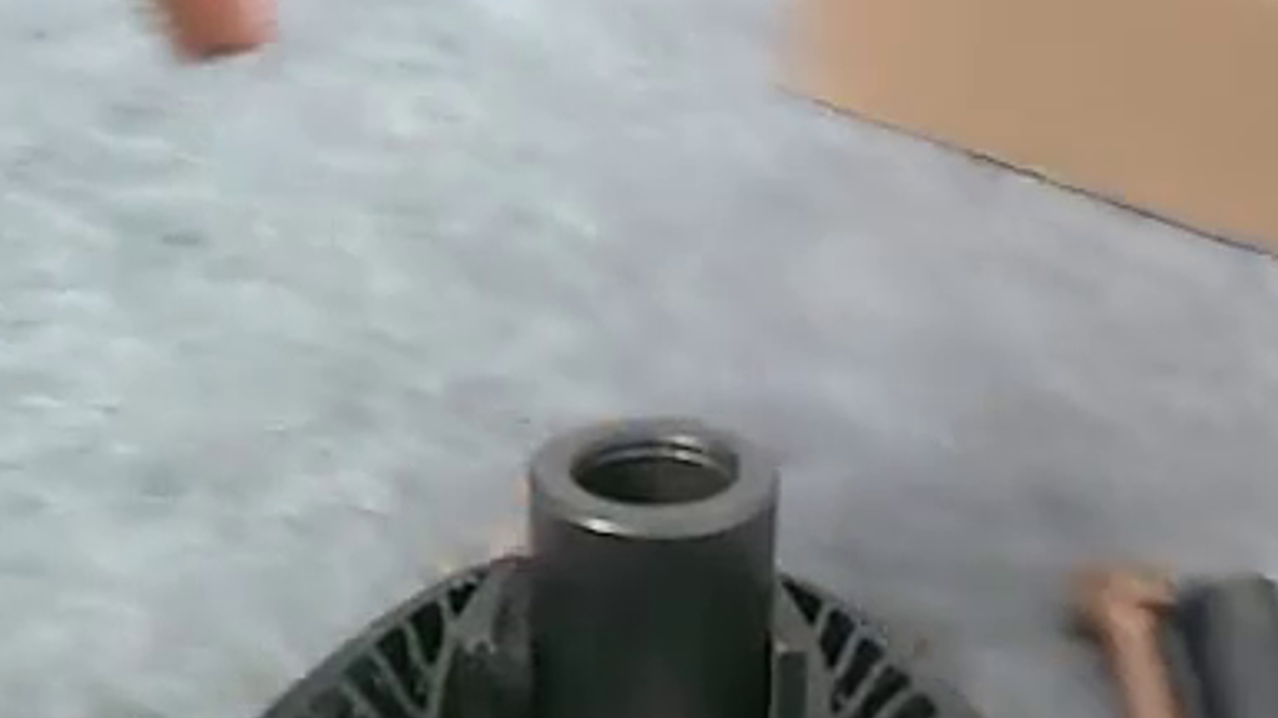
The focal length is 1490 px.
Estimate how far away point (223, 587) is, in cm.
28.2
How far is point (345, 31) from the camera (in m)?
0.369
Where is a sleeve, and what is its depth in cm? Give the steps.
Pixel: (647, 640)
Opposite edges: (531, 668), (773, 668)
Span in pixels = 773 − 531 = 242 px
Physical span ≈ 2.0 cm
Depth = focal length × physical span / span in pixels = 1490 × 2.0 / 242 = 12.3 cm
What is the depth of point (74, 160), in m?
0.346
